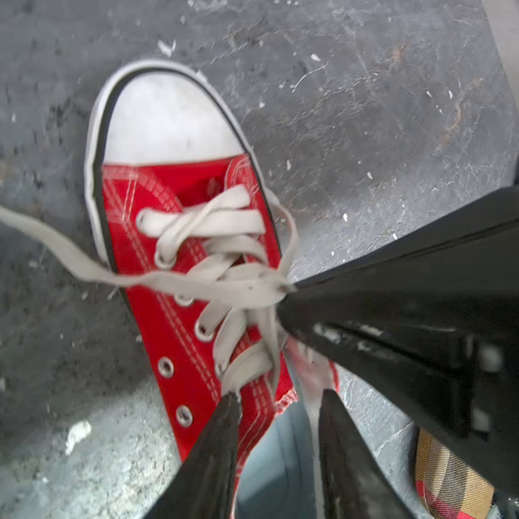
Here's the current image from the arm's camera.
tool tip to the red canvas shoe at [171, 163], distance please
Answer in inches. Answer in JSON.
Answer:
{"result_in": 4.3}
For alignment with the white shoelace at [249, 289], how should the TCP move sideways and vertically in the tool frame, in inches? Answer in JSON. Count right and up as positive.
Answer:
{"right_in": -0.4, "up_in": 1.2}
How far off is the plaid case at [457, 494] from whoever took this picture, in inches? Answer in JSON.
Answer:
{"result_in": 8.1}
